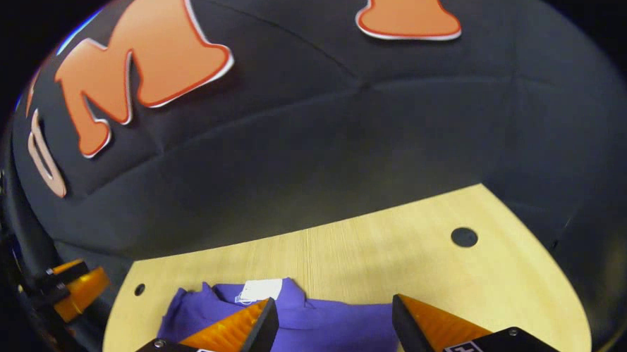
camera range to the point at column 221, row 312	32.4 centimeters
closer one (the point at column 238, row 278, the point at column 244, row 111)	the point at column 244, row 111
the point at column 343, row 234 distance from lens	45.7 centimeters
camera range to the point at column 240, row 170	35.8 centimeters
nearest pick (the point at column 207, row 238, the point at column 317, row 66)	the point at column 317, row 66
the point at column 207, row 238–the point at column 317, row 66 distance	47.2 centimeters
